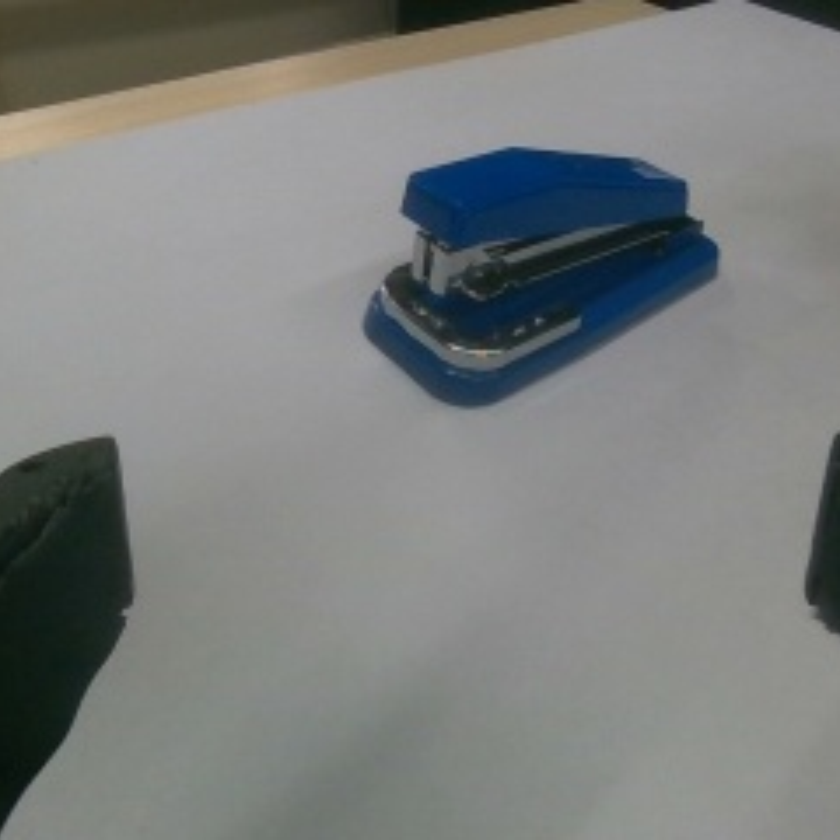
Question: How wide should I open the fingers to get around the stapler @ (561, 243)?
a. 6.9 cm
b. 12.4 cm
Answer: a

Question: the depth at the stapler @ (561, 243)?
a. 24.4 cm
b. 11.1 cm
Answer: a

